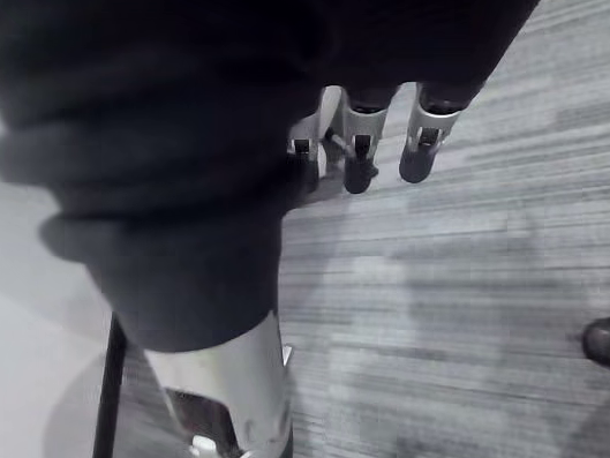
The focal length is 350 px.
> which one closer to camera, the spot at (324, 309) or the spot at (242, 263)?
The spot at (242, 263).
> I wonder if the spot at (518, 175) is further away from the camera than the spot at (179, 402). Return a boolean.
True
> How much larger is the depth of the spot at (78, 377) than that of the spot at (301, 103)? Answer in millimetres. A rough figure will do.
Around 794 mm.
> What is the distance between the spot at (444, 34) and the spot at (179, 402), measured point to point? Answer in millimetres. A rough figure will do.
Around 95 mm.
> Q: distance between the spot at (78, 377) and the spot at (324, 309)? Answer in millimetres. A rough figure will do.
Around 654 mm.
